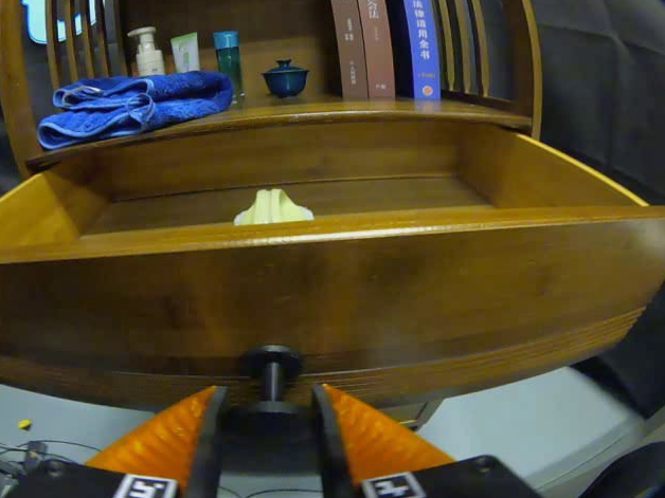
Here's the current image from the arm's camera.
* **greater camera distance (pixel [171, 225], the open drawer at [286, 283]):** pixel [171, 225]
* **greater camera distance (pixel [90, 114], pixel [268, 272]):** pixel [90, 114]
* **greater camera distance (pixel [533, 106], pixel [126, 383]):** pixel [533, 106]
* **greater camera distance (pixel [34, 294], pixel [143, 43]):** pixel [143, 43]
